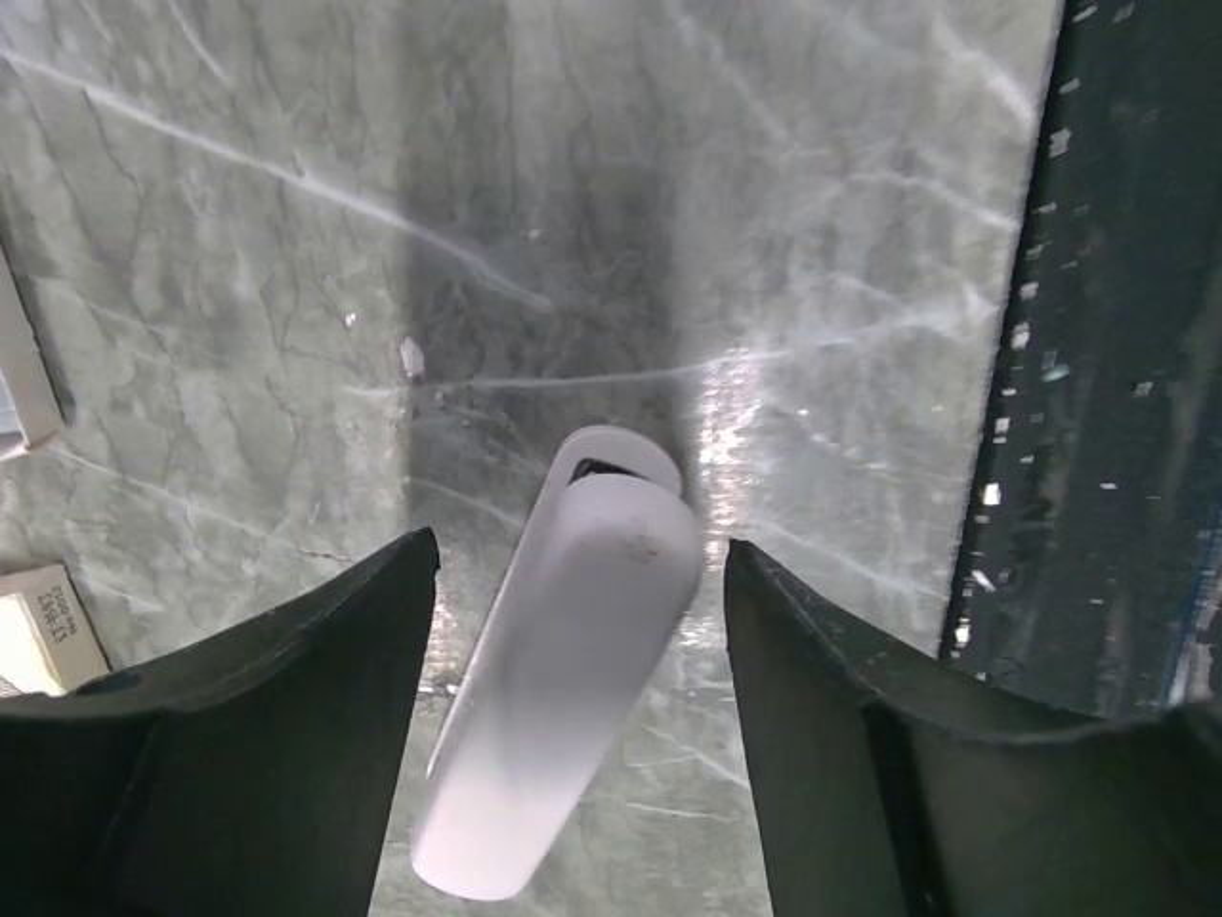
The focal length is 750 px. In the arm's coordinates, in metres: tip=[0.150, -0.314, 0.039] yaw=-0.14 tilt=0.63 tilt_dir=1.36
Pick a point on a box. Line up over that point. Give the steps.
Box: at (52, 654)
Where the gripper would land: (578, 552)
Gap right in the picture ≈ -0.118 m
Gap up in the picture ≈ -0.029 m
Picture right, in the arm's axes = (cos(yaw), sin(yaw)) = (cos(-0.14), sin(-0.14)) = (0.990, -0.140)
Picture up, in the arm's axes = (-sin(yaw), cos(yaw)) = (0.140, 0.990)
Move = gap right * picture right + gap up * picture up = -0.118 * (0.990, -0.140) + (-0.029) * (0.140, 0.990) = (-0.121, -0.012) m
New position = tip + move = (0.150, -0.314) + (-0.121, -0.012) = (0.029, -0.326) m
Length of the move = sqrt((-0.121)^2 + (-0.012)^2) = 0.122 m
Already lined up (within 0.02 m)? 0.122 >= 0.02, so no
